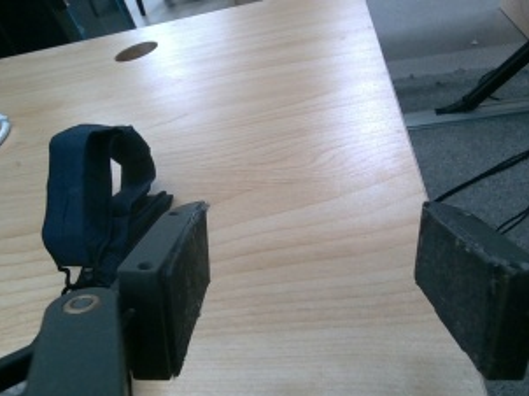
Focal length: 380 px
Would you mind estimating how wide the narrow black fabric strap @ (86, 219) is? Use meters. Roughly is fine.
0.04 m

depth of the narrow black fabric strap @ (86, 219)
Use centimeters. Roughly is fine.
16 cm

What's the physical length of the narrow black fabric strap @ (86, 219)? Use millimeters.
66 mm

